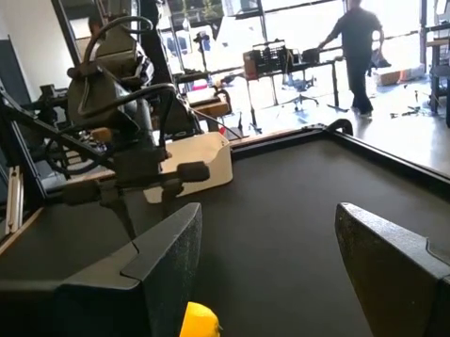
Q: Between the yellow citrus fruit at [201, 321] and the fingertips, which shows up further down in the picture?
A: the yellow citrus fruit at [201, 321]
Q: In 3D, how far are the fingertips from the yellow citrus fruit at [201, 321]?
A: approx. 188 millimeters
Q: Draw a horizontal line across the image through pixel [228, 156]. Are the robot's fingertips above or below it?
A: below
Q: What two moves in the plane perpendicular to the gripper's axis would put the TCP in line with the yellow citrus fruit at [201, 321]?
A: left 50 millimeters, then down 152 millimeters
